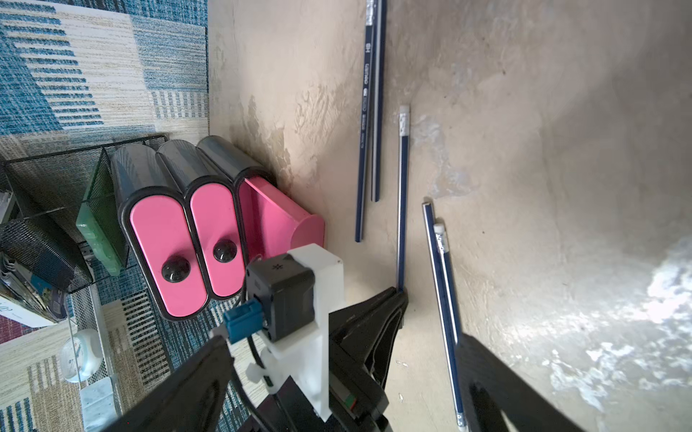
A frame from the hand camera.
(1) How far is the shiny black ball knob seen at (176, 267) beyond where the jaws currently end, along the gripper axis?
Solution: around 17.8 cm
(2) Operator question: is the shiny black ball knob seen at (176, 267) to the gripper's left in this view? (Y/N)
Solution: Y
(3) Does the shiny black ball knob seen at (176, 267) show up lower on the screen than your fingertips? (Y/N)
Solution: N
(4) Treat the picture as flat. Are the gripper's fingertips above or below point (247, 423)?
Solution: above
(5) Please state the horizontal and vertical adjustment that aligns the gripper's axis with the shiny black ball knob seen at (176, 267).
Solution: left: 20.8 cm, down: 10.3 cm
